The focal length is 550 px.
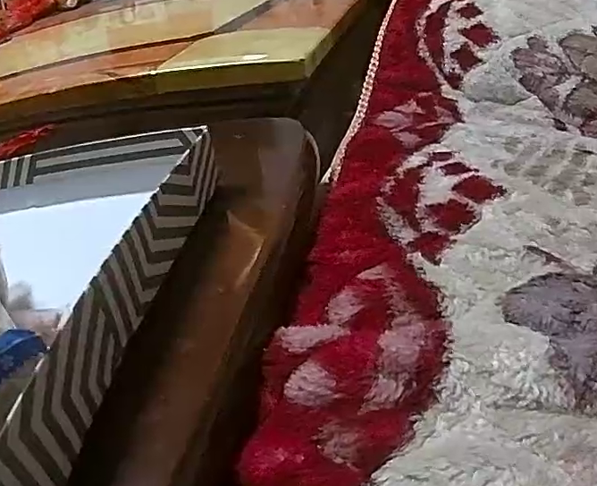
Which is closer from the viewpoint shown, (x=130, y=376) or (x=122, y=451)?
(x=122, y=451)

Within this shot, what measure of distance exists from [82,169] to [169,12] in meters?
0.760

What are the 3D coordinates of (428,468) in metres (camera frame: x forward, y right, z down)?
(0.160, 0.041, 0.071)

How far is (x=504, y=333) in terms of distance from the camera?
19.3 cm

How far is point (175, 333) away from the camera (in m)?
0.212

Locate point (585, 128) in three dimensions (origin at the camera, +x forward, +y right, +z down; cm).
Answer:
(41.9, 23.9, -10.8)

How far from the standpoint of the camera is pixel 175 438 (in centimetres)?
16.9

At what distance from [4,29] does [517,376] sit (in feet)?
5.458

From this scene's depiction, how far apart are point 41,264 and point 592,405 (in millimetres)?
268

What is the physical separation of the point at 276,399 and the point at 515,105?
355 millimetres

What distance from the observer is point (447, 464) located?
159mm

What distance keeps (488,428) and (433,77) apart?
365 mm

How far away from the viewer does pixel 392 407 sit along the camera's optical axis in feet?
0.595

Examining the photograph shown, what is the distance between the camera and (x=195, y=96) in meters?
0.562

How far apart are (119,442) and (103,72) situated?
1.735ft

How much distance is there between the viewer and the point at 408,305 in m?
0.226

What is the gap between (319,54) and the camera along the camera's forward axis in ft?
1.895

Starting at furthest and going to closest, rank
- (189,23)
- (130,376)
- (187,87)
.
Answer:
(189,23)
(187,87)
(130,376)

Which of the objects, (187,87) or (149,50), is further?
(149,50)

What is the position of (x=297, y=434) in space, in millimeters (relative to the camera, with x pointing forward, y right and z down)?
(184, -1, 67)

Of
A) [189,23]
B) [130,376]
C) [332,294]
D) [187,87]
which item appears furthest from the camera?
[189,23]

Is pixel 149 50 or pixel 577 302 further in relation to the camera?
pixel 149 50

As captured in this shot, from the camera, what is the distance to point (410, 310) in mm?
224
